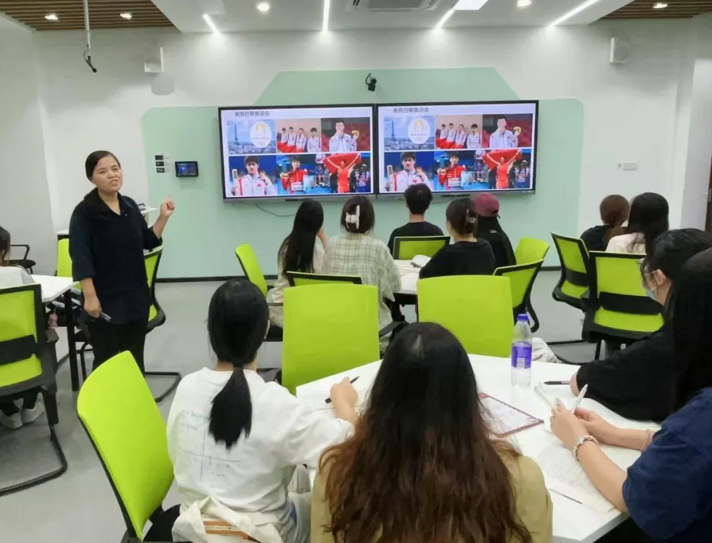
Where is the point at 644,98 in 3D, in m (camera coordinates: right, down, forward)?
(3.33, -2.01, 6.56)

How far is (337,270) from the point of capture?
128 inches

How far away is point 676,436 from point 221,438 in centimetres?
97

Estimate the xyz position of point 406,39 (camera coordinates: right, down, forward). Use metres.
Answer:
(0.56, -2.59, 6.32)

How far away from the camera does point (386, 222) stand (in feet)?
21.9

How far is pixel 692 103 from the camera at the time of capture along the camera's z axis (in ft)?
21.1

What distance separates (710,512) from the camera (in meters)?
1.12

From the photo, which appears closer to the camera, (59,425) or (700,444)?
(700,444)

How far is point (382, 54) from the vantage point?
250 inches

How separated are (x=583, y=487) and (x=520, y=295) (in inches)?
84.9

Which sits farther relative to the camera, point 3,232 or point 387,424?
point 3,232

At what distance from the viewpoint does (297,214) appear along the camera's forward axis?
3.37 metres

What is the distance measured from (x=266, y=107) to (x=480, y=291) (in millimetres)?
4423

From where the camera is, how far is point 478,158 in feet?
21.1

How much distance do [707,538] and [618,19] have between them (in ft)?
21.7

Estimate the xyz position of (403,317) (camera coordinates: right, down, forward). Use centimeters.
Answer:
(32, 31, 380)

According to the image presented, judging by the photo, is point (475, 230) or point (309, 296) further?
point (475, 230)

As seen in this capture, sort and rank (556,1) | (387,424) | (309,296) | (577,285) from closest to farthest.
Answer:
(387,424) < (309,296) < (577,285) < (556,1)

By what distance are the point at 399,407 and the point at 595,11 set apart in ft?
19.4

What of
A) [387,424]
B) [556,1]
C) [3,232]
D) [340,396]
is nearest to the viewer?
[387,424]

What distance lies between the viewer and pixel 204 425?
4.50ft

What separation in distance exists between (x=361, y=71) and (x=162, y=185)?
2597 millimetres

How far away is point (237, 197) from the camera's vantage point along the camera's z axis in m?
6.44
